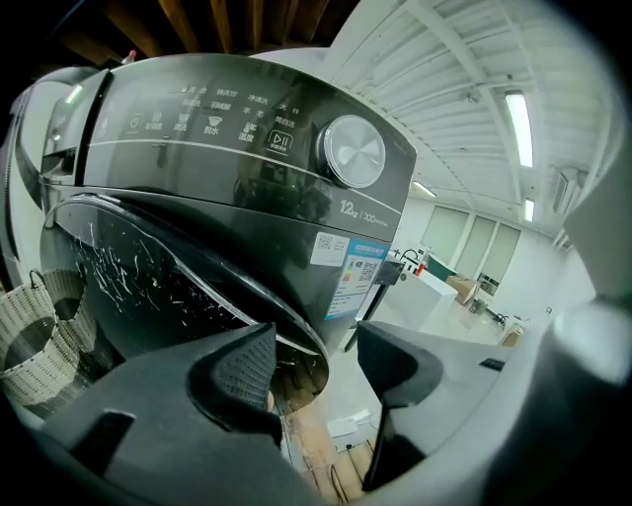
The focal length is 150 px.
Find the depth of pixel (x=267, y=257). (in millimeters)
140 mm

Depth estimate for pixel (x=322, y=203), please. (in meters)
0.140 m

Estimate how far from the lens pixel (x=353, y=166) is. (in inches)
4.8 in

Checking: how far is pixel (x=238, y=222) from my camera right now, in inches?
4.7 in

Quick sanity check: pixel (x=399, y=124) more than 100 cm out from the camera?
yes

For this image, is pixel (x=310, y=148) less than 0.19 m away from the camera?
yes

